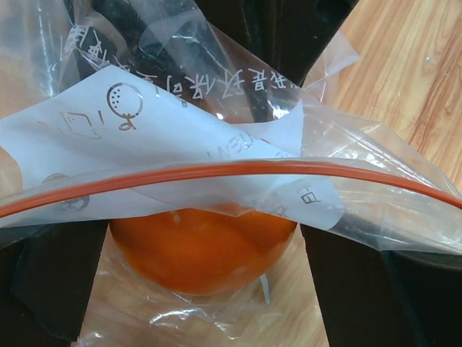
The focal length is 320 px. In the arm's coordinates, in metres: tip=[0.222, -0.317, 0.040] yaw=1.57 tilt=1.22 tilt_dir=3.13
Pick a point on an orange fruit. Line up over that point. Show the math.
Orange fruit: pixel (202, 253)
Going straight down, the gripper lands at: (205, 194)
Offset right in the picture: about -0.002 m
Offset up in the picture: about -0.029 m
Picture right, in the arm's axes = (cos(yaw), sin(yaw)) = (cos(1.57), sin(1.57)) = (0.001, 1.000)
Picture up, in the arm's axes = (-sin(yaw), cos(yaw)) = (-1.000, 0.001)
Move = offset right * picture right + offset up * picture up = -0.002 * (0.001, 1.000) + (-0.029) * (-1.000, 0.001) = (0.029, -0.002) m
New position = tip + move = (0.222, -0.317) + (0.029, -0.002) = (0.251, -0.319) m
Length of the move = sqrt(0.029^2 + (-0.002)^2) = 0.029 m
Lined up before moving (within 0.02 m)? 0.029 >= 0.02, so no
